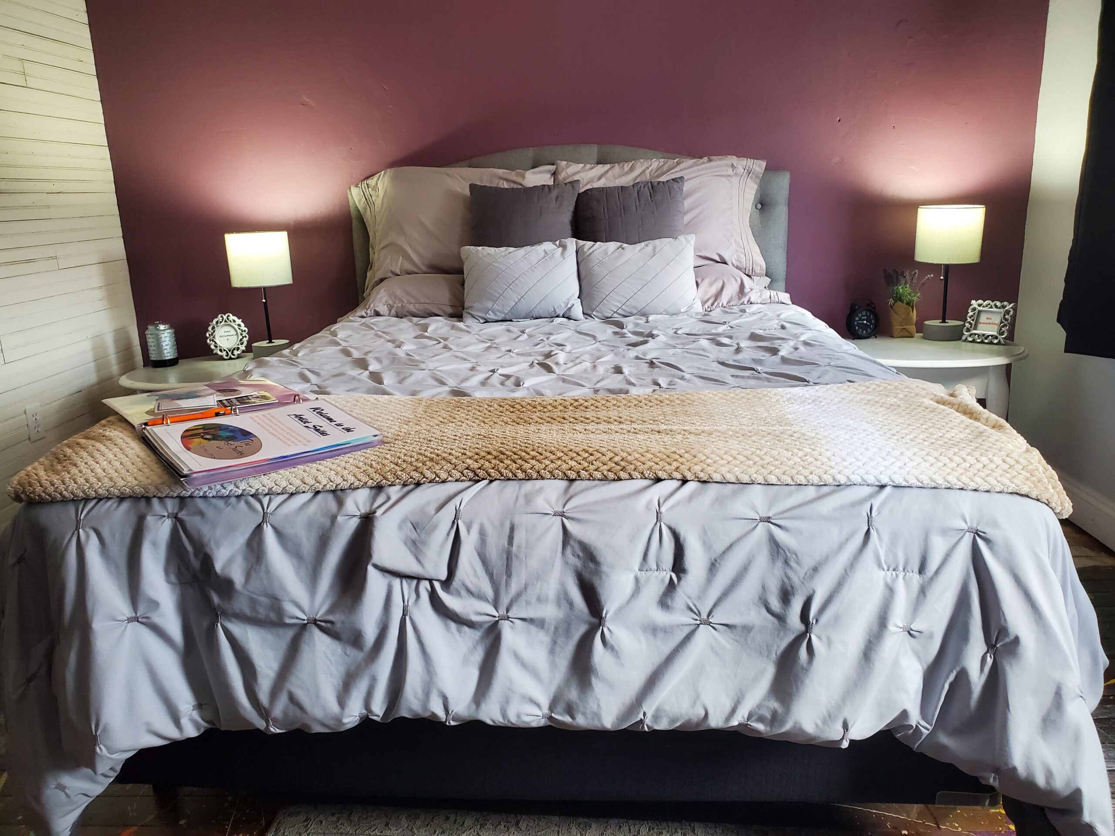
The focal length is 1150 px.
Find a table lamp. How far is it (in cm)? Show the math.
Position in the image: (946, 251)
Edge pixels: (940, 339), (952, 205)
Apparent span = sqrt((952 - 940)**2 + (339 - 205)**2) = 135 px
Actual span ~ 45.0 cm
Distance from the camera = focal length * actual span / apparent span = 1150 * 45.0 / 135 = 383.3 cm
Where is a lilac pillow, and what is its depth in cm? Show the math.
Position in the image: (415, 297)
Edge pixels: (349, 315), (464, 291)
Apparent span = sqrt((464 - 349)**2 + (315 - 291)**2) = 117 px
Actual span ~ 38.0 cm
Distance from the camera = focal length * actual span / apparent span = 1150 * 38.0 / 117 = 373.5 cm
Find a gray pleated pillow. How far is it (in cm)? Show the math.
Position in the image: (521, 282)
Edge pixels: (465, 285), (576, 279)
Apparent span = sqrt((576 - 465)**2 + (285 - 279)**2) = 111 px
Actual span ~ 33.9 cm
Distance from the camera = focal length * actual span / apparent span = 1150 * 33.9 / 111 = 351.2 cm
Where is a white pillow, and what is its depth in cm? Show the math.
Position in the image: (701, 197)
Edge pixels: (559, 162), (761, 253)
Apparent span = sqrt((761 - 559)**2 + (253 - 162)**2) = 222 px
Actual span ~ 74.9 cm
Distance from the camera = focal length * actual span / apparent span = 1150 * 74.9 / 222 = 388.0 cm
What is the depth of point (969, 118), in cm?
399.0
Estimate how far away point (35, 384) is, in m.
3.788
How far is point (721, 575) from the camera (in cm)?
216.2
